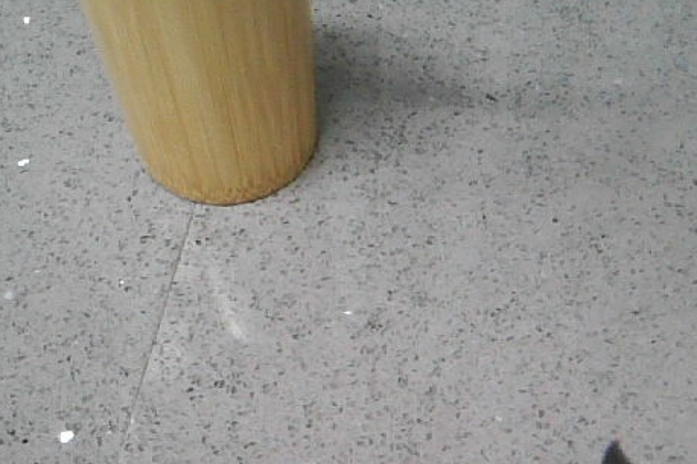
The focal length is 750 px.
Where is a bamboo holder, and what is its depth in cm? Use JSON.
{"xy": [209, 79], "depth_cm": 26.2}
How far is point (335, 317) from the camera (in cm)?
29.8
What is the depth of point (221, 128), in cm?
28.2
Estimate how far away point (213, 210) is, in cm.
32.2
